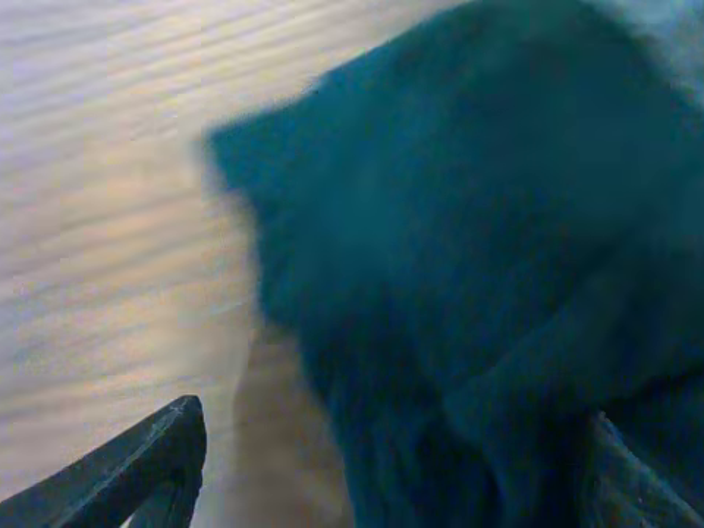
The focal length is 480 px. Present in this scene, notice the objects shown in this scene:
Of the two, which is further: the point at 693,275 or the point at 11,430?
the point at 11,430

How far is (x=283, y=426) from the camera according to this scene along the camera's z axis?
113 millimetres

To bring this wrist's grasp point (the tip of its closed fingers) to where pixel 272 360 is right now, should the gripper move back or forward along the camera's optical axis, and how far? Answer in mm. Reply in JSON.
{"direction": "forward", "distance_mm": 22}

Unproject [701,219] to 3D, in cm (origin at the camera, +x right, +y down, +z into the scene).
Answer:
(8.1, -1.0, 10.4)

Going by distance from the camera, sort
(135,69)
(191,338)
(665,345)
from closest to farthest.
1. (665,345)
2. (191,338)
3. (135,69)

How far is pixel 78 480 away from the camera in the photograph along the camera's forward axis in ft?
0.211

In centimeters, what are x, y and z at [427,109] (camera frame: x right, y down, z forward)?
(2.0, -4.0, 12.3)

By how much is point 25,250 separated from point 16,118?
0.134ft

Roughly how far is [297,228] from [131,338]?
0.050 m

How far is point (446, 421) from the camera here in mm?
105

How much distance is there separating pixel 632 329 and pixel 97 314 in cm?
12.9

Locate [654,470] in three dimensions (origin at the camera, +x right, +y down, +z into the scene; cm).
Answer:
(4.2, 2.9, 6.3)

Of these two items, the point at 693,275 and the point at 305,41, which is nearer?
the point at 693,275

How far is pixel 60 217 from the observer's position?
133 millimetres

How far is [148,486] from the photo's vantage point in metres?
0.077

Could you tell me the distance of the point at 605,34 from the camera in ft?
0.395

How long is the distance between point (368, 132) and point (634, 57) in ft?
0.235

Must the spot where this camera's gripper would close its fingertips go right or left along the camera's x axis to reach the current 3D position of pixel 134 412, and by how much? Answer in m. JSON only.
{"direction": "left", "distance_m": 0.059}

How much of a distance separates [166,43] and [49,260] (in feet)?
0.228

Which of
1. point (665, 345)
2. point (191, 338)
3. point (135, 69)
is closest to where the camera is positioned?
point (665, 345)

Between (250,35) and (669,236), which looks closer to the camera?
(669,236)

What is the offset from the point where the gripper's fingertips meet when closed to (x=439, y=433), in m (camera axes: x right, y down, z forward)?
(0.013, 0.003, 0.010)

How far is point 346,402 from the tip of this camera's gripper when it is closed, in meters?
0.017

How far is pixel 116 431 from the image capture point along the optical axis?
0.386 feet

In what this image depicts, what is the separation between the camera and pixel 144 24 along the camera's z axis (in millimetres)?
145

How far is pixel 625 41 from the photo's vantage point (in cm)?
11.9

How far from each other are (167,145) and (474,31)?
0.089m
